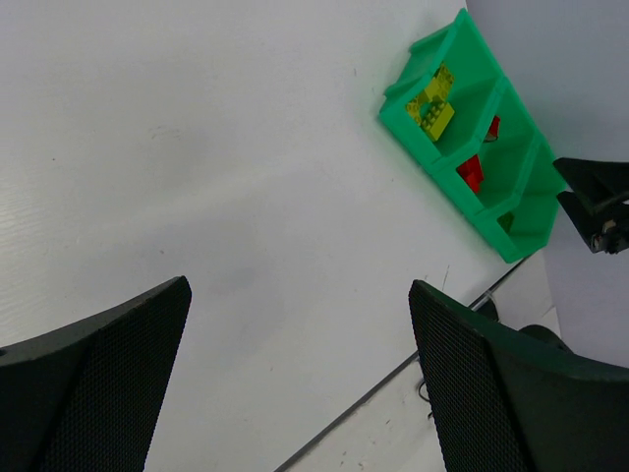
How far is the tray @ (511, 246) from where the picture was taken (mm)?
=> 627 mm
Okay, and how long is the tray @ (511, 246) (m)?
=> 0.379 m
